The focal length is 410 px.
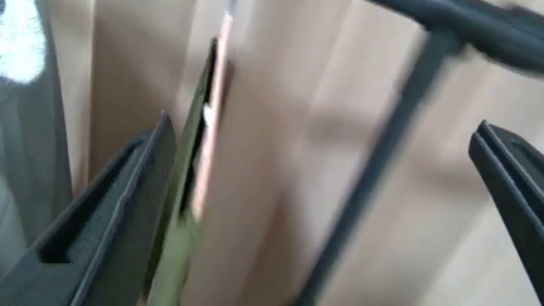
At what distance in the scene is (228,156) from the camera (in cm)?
60.7

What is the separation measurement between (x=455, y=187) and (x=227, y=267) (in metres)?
0.402

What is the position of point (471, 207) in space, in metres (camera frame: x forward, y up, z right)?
(0.526, -0.072, 0.265)

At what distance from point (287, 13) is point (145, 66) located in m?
0.209

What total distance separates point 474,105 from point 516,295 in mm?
306

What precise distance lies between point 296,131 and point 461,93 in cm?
20.9

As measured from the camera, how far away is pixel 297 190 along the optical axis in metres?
0.587

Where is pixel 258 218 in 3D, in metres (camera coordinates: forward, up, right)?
(0.637, -0.101, -0.019)

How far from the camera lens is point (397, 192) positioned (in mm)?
539

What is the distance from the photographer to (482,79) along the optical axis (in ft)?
1.471

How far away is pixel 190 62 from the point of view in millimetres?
544

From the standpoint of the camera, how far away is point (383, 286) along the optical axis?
0.630 metres

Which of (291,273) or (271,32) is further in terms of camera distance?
(291,273)

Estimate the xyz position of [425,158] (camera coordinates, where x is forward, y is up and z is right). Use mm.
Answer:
(509, -6, 195)

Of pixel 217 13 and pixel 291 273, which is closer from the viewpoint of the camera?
pixel 217 13

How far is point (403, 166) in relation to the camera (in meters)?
0.520

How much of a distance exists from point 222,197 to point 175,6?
0.287 meters

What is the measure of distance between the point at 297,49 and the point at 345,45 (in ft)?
0.194

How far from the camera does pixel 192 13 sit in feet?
1.670

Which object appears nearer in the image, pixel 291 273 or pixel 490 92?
pixel 490 92

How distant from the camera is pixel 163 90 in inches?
22.58
